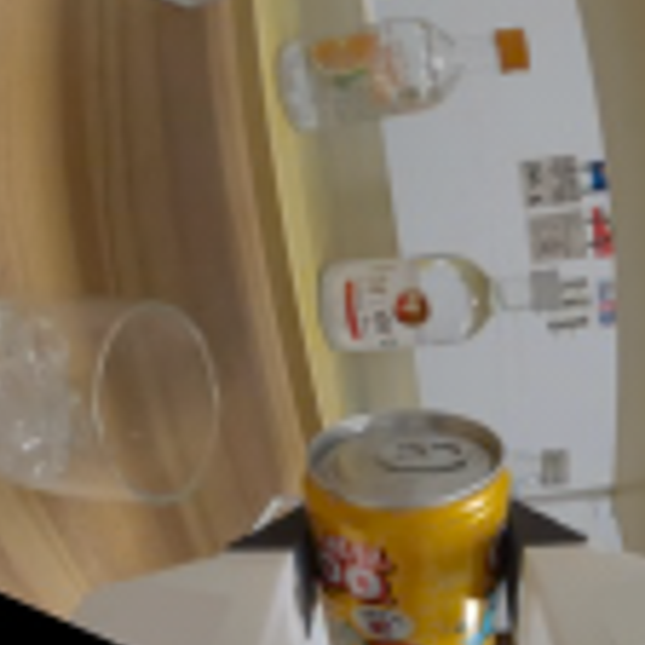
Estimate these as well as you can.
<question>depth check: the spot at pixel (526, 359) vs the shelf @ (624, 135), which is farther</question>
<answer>the spot at pixel (526, 359)</answer>
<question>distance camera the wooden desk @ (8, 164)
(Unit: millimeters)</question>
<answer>~222 mm</answer>
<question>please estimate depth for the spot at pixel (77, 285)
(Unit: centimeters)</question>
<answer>~27.6 cm</answer>
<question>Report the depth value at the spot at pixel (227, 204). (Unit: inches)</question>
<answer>~17.6 in</answer>
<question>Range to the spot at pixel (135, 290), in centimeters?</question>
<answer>~32.7 cm</answer>
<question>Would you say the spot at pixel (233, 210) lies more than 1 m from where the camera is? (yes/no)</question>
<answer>no</answer>
